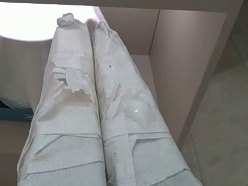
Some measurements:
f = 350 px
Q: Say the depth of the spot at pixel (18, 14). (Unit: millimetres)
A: ~674 millimetres.
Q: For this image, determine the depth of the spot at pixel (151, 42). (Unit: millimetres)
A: ~1005 millimetres.
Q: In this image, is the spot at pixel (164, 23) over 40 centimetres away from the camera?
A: Yes.
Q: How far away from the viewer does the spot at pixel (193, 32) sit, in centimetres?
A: ~66.6 centimetres.
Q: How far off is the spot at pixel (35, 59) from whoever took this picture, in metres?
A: ~0.660 metres.
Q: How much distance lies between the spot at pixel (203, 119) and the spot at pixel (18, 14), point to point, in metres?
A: ~0.906 metres.
